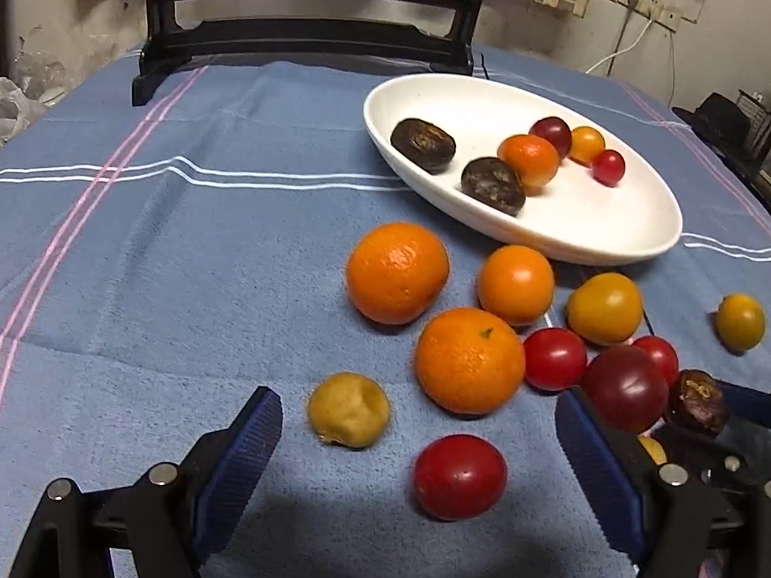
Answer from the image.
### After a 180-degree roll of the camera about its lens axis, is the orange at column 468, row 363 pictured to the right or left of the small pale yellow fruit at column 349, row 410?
left

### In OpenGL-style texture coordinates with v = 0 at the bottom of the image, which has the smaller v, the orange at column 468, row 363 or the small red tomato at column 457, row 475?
the small red tomato

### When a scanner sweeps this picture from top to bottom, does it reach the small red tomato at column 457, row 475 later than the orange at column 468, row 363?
yes

